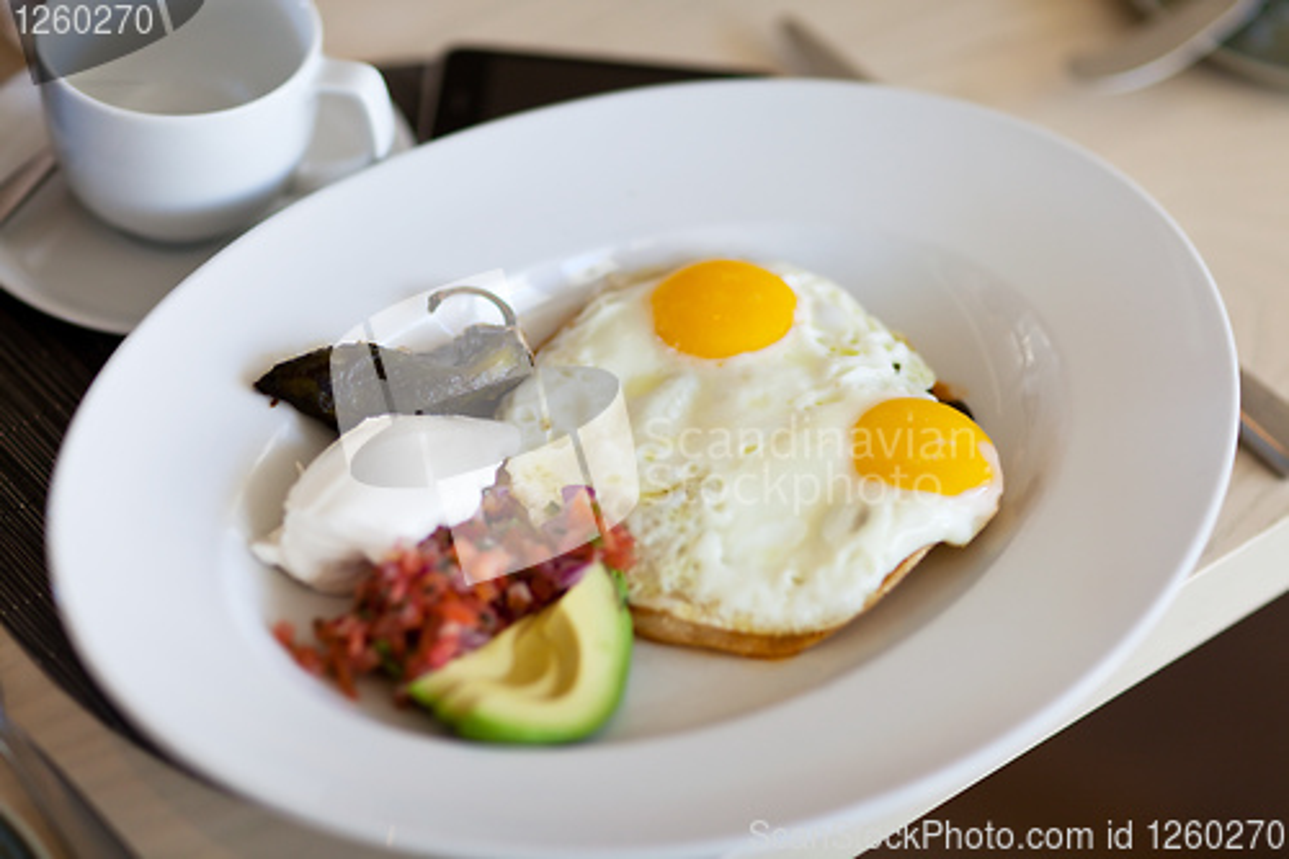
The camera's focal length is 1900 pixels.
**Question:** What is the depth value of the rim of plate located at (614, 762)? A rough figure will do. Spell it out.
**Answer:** four hundred twenty-seven millimetres

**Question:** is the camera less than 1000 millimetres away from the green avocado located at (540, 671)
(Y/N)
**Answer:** Y

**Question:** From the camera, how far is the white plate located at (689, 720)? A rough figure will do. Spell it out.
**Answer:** four hundred sixty-three millimetres

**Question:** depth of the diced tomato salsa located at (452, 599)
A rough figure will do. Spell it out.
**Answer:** four hundred fifty-nine millimetres

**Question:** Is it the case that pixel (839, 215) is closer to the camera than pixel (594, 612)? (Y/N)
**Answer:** N

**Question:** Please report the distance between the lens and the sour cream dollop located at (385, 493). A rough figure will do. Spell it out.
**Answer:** four hundred seventy-seven millimetres

